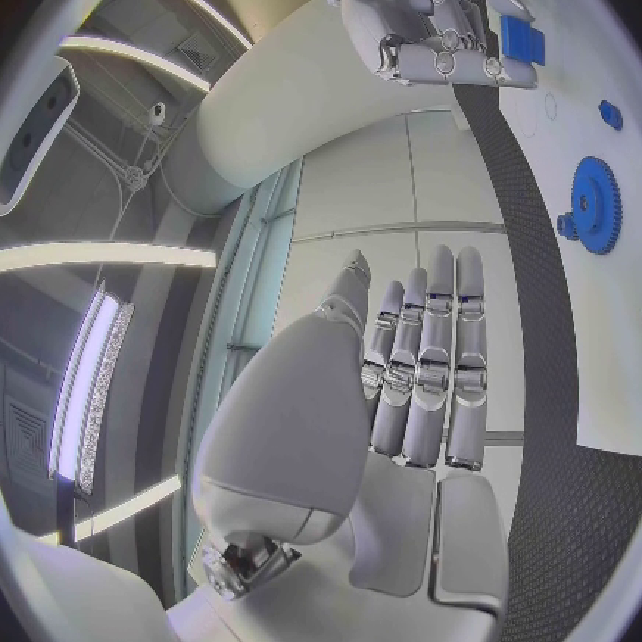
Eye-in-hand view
The z-distance from the camera to the spot at pixel <423, 170> is 0.96 m.
From the viewpoint, the spot at pixel <234, 187> is farther than the spot at pixel <492, 399> by approximately 0.90 m.
Between the spot at pixel <299, 205> and the spot at pixel <181, 337>, the one closer to the camera is the spot at pixel <299, 205>.
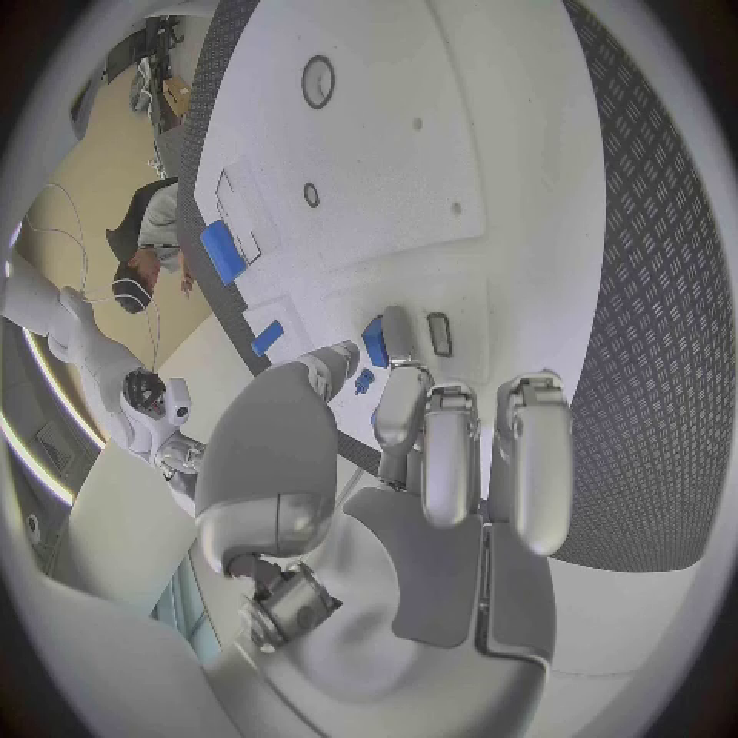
The z-distance from the camera to the spot at pixel <360, 271> is 0.12 m.
Between the spot at pixel <315, 329> and the spot at pixel <437, 240>, the one closer to the camera is the spot at pixel <437, 240>.
